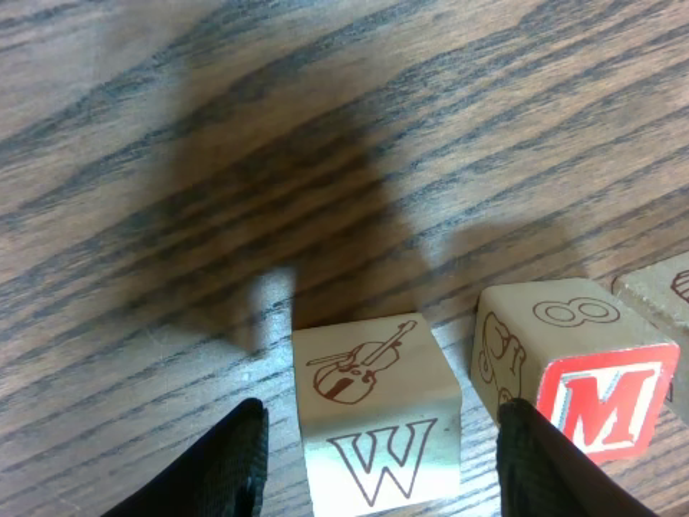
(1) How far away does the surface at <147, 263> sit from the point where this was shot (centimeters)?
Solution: 10
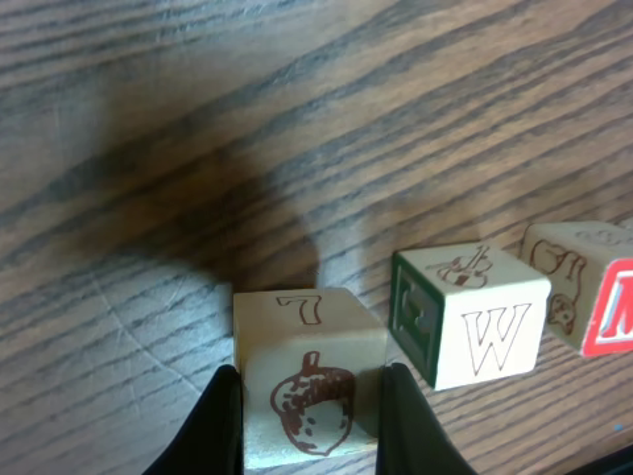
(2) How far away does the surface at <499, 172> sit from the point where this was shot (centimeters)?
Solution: 13
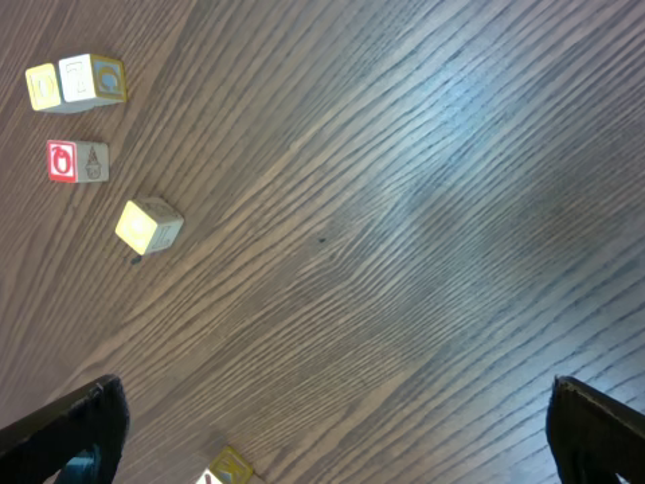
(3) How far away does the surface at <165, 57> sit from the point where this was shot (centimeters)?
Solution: 32
